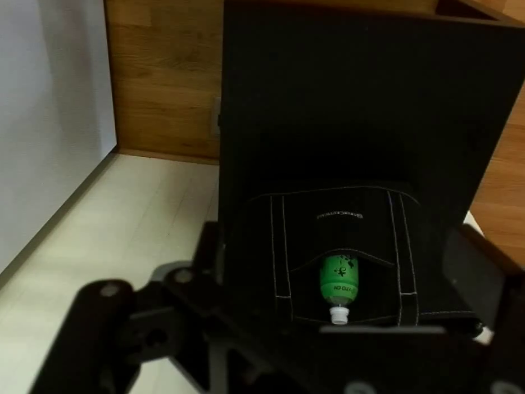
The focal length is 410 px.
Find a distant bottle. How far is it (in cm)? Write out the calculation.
Location: (339, 281)
Edge pixels: (321, 289), (357, 289)
Size in the image = 357 − 321 = 36 px
Real size ≈ 5.9 cm
Distance = focal length × real size ÷ size in the image = 410 × 5.9 ÷ 36 = 67.2 cm
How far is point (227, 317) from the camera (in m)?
0.091
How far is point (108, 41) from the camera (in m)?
1.236
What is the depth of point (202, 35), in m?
1.195
